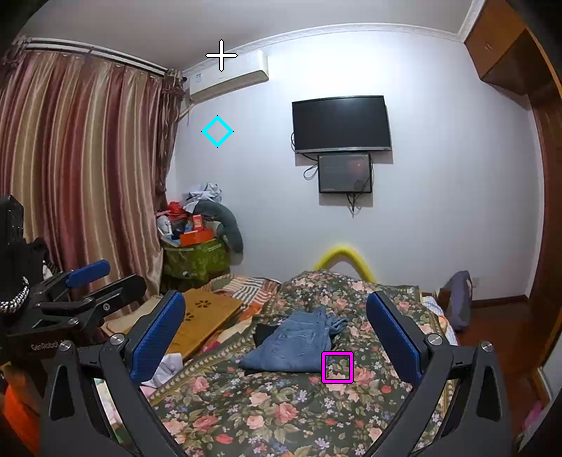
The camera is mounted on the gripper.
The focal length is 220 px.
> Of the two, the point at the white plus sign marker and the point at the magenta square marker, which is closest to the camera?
That would be the point at the magenta square marker.
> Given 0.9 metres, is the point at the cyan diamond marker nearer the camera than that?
no
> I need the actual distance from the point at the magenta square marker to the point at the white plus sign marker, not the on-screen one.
It comes to 2.65 metres.
